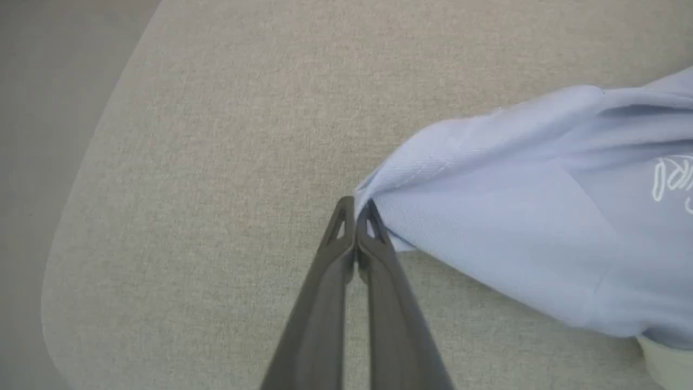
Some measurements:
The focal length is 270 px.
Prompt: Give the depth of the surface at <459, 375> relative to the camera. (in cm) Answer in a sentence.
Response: The range from the camera to the surface at <459, 375> is 16 cm.

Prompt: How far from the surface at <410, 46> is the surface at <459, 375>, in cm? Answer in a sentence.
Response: The 3D distance between the surface at <459, 375> and the surface at <410, 46> comes to 24 cm.

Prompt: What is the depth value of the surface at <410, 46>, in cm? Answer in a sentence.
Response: The surface at <410, 46> appears at a camera distance of 22 cm.

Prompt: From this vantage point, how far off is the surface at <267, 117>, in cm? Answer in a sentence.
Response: The range from the camera to the surface at <267, 117> is 21 cm.

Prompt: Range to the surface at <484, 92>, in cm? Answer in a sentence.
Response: In this image, the depth of the surface at <484, 92> is roughly 20 cm.

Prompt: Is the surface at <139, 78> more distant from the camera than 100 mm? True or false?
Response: true

